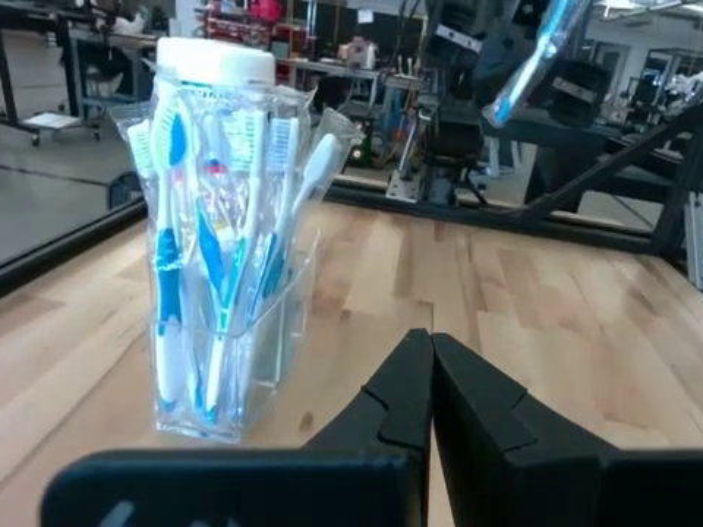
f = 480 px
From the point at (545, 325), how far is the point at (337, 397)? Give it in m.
0.254 m or so.
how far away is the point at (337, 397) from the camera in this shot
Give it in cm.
The depth is 34.5 cm.
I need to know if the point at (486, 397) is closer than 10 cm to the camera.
yes
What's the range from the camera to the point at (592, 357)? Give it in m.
About 0.435 m.
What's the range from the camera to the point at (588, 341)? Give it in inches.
I'd estimate 18.1 in.
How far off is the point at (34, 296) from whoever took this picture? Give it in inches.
Estimated at 16.3 in.
